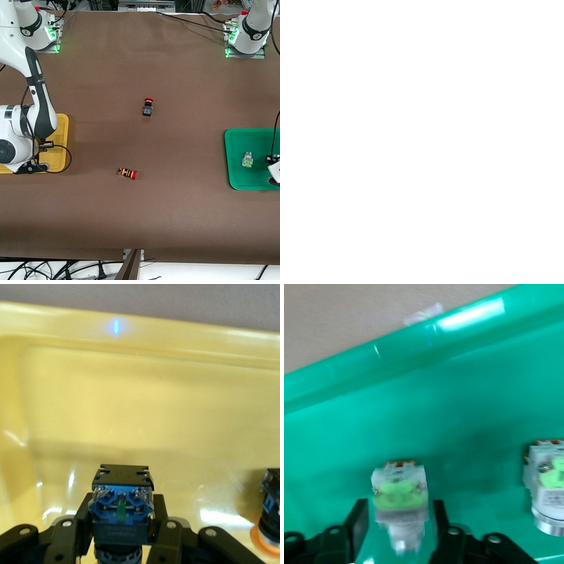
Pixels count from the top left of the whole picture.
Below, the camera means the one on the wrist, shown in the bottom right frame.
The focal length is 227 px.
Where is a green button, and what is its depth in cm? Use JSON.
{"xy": [399, 497], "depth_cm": 15.0}
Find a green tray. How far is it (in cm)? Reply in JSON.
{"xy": [470, 401], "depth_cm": 16.0}
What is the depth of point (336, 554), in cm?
9.1
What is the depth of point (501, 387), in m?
0.154
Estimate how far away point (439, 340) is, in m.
0.119
